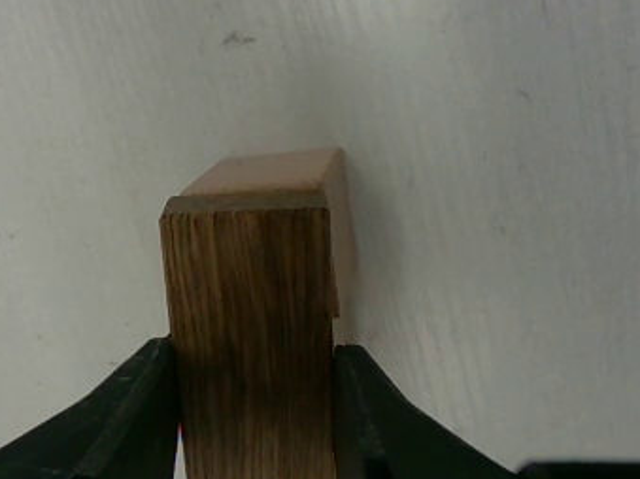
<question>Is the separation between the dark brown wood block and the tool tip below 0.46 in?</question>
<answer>no</answer>
